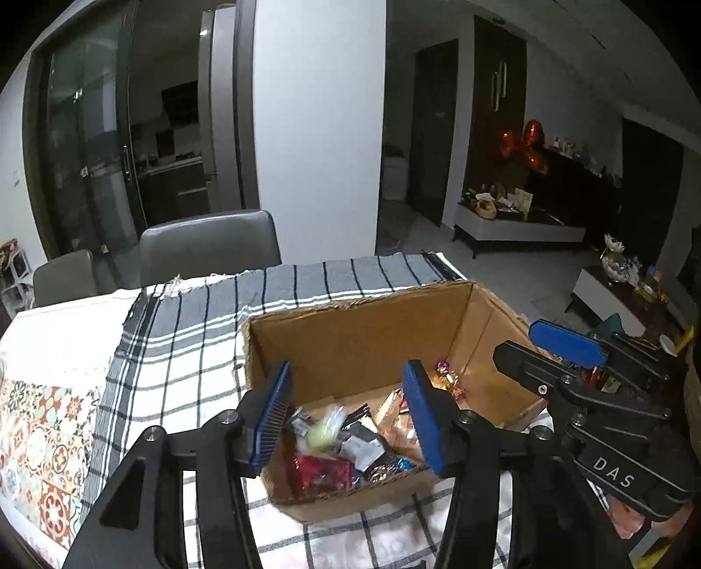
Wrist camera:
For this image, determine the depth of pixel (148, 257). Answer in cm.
about 52.4 cm
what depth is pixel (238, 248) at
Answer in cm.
about 57.4 cm
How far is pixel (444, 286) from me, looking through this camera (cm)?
about 25.4 cm
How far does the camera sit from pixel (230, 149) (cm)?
about 107.8 cm
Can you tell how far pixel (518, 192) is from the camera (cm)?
about 203.5 cm
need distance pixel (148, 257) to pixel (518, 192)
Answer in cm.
about 274.9 cm
